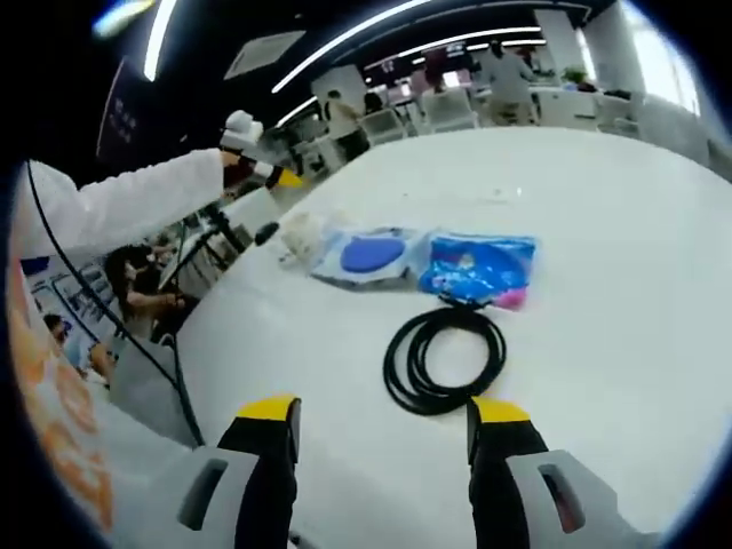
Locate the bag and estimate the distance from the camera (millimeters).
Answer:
[366, 254], 369 millimeters

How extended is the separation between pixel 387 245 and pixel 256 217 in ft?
6.341

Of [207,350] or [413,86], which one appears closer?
[207,350]

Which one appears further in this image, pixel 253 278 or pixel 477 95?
pixel 477 95

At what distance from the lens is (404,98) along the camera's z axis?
276.8cm

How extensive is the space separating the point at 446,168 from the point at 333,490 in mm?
639

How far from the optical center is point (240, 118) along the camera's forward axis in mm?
291

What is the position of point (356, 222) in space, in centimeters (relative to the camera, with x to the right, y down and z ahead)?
(-4.8, -13.2, 49.4)

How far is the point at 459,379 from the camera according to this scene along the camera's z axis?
194mm

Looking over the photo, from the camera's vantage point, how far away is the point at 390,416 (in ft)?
0.636

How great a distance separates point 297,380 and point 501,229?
0.335 meters

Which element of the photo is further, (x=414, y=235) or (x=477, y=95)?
(x=477, y=95)

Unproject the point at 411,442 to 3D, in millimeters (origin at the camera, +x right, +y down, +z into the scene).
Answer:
(27, 131, 170)

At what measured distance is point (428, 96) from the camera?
5.898 feet

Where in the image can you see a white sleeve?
(126,206)

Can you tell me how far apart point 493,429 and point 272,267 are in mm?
539

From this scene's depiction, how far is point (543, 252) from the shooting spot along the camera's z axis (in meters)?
0.247

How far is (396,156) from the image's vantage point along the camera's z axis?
783 mm

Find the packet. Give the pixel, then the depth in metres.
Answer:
(480, 265), 0.263 metres

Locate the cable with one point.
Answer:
(446, 355)

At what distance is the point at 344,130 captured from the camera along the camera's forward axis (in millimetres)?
2820
